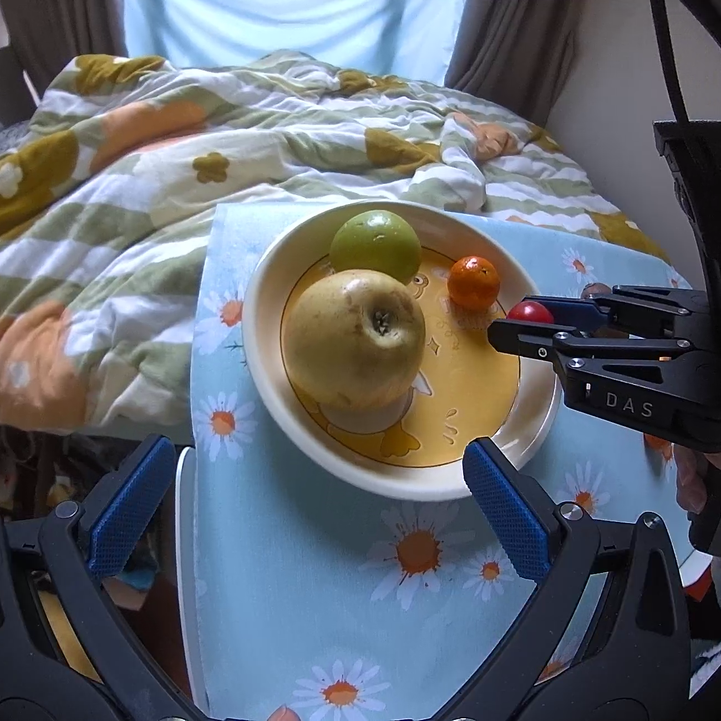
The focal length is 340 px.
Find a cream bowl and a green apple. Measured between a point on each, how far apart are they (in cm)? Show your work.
Cream bowl: pixel (263, 355), depth ≈ 17.2 cm
Green apple: pixel (375, 244), depth ≈ 18.6 cm
Gap in the image plane ≈ 8.6 cm
Depth gap = 18.6 - 17.2 = 1.4 cm
Distance = √(gap in the image plane² + depth gap²) = √(8.6² + 1.4²) = 8.7 cm
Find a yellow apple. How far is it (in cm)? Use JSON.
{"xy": [354, 338], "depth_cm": 14.2}
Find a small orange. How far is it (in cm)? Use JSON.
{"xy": [473, 281], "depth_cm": 20.4}
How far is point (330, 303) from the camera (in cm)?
14.8
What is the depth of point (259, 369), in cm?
16.3
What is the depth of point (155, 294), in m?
0.39
